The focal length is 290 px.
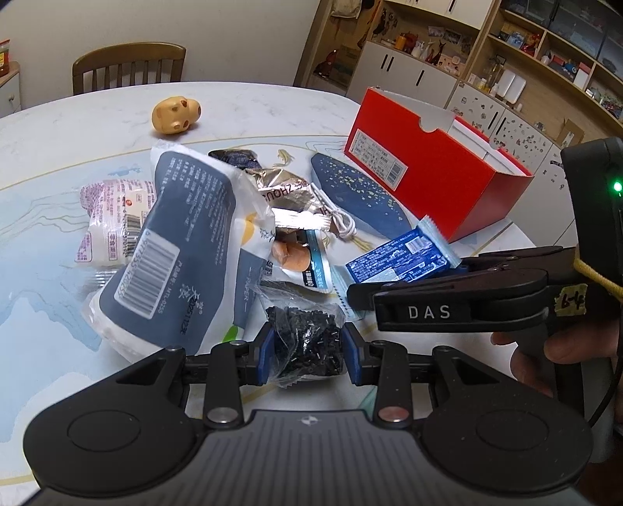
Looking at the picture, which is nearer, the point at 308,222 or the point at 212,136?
the point at 308,222

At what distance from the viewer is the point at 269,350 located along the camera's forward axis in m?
0.12

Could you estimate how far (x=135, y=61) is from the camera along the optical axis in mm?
748

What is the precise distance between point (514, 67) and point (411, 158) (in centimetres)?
232.7

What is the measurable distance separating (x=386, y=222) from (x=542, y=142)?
191.9 cm

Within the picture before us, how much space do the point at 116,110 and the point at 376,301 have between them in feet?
1.55

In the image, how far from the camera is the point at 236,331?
151 millimetres

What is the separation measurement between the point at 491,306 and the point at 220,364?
0.10m

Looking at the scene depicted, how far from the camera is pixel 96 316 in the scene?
0.10m

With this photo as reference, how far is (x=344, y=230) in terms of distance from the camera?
10.38 inches

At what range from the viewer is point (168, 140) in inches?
12.30

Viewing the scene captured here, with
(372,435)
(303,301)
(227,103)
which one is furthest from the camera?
(227,103)

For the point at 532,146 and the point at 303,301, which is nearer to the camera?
the point at 303,301

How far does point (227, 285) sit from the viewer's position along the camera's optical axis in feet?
0.48

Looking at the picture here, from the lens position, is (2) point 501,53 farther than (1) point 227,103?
Yes

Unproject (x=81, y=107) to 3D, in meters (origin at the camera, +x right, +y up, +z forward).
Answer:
(-0.389, 0.261, 0.331)

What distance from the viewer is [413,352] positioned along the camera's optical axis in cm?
20.2

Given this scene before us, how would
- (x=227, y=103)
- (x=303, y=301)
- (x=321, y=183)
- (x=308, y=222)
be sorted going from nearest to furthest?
(x=303, y=301)
(x=308, y=222)
(x=321, y=183)
(x=227, y=103)

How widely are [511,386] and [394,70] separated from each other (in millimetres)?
2652

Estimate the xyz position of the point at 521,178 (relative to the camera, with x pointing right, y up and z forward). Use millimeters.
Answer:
(309, 117, 328)

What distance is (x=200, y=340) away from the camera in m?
0.13

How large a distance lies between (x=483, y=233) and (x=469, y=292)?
34.5 cm

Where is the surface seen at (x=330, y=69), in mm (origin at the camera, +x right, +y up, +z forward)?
(228, 1988, 2574)
